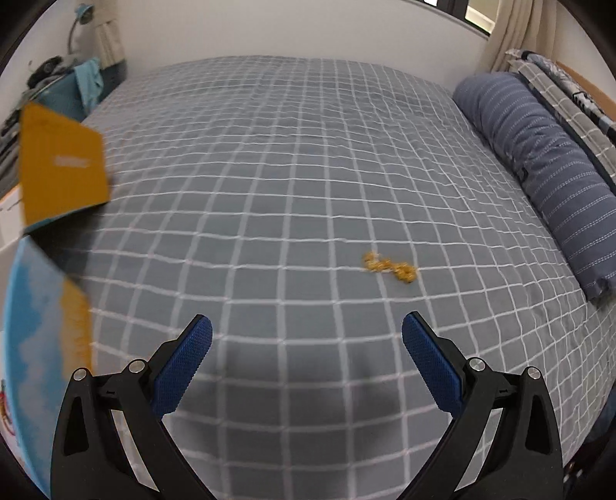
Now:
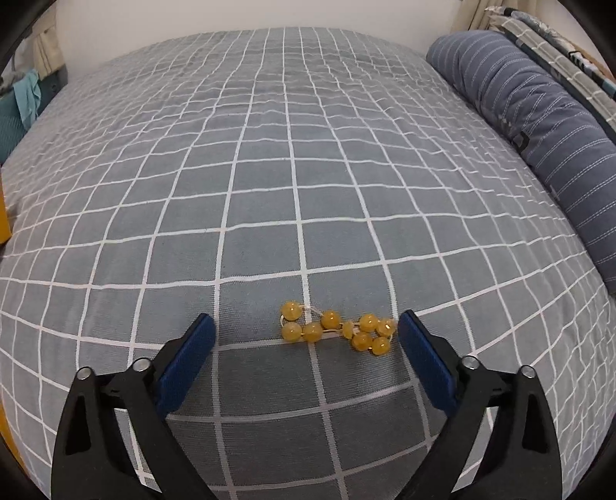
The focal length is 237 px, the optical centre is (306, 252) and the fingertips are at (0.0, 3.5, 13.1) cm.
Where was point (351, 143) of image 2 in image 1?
[393, 176]
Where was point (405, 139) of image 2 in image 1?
[428, 174]
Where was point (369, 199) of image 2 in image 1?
[404, 212]
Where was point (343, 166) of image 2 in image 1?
[389, 191]
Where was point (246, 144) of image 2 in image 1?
[329, 169]
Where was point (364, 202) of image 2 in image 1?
[402, 217]
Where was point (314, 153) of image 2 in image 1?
[372, 181]
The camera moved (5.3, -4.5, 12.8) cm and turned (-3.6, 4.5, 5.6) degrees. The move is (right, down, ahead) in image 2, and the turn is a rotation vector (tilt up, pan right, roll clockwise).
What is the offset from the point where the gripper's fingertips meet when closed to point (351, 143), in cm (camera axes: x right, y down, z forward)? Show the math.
Same point in image 1: (393, 176)
Lens distortion: too large to triangulate
Estimated depth: about 22.3 cm
Right of the camera: about 4.7 cm
Down from the camera: about -11.2 cm
From the fingertips = (right, down, depth) - fingertips = (4.7, -11.2, 22.3) - (0.0, 3.5, 13.1) = (4.7, -14.7, 9.2) cm
Between the fingers? no
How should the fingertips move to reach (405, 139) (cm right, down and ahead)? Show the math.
Same point in image 1: (428, 174)
Lens distortion: too large to triangulate
Estimated depth: about 24.8 cm
Right of the camera: about 12.2 cm
Down from the camera: about -13.8 cm
From the fingertips = (right, down, depth) - fingertips = (12.2, -13.8, 24.8) - (0.0, 3.5, 13.1) = (12.2, -17.3, 11.7) cm
Between the fingers? no
